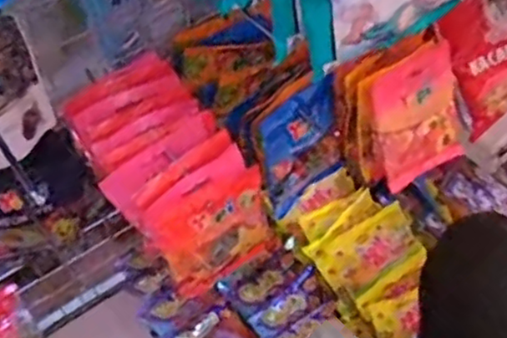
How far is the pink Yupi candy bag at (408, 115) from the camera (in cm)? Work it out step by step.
Edge pixels: (441, 38), (393, 193)
True size ≈ 16.9 cm
Size in the image = √((441 − 393)² + (193 − 38)²) = 162 px
Focal length ≈ 650 px
Distance = focal length × true size / size in the image = 650 × 16.9 / 162 = 67.8 cm
